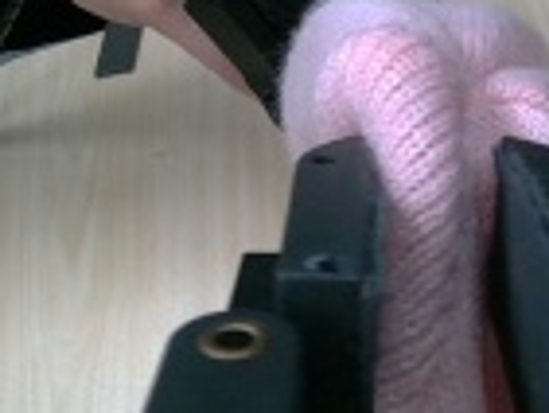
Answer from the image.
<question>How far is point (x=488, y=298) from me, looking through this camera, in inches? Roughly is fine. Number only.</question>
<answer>4</answer>
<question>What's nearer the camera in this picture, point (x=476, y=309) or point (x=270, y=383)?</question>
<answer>point (x=270, y=383)</answer>
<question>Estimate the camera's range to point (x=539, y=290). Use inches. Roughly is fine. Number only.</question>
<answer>3</answer>
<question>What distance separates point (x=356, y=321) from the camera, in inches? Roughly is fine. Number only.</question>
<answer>3</answer>
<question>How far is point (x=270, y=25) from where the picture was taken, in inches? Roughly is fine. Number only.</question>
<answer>10</answer>
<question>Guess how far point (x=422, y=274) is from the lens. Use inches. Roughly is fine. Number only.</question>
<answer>3</answer>
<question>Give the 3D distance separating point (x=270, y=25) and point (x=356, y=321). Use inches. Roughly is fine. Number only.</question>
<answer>7</answer>
